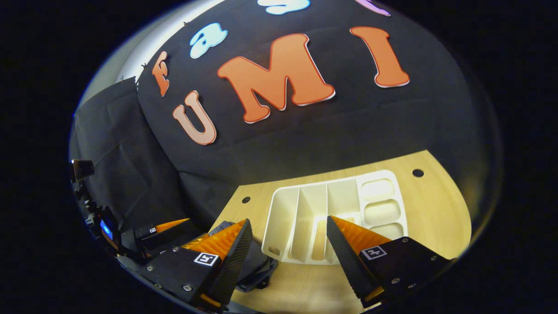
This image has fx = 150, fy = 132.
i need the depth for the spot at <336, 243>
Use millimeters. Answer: Maybe 100 mm.
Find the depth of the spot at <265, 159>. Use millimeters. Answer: Depth: 683 mm.
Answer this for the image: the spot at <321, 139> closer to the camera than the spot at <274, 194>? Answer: No
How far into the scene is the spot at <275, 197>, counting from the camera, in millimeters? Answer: Its depth is about 422 mm.
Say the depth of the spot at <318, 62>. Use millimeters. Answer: Estimated at 345 mm.
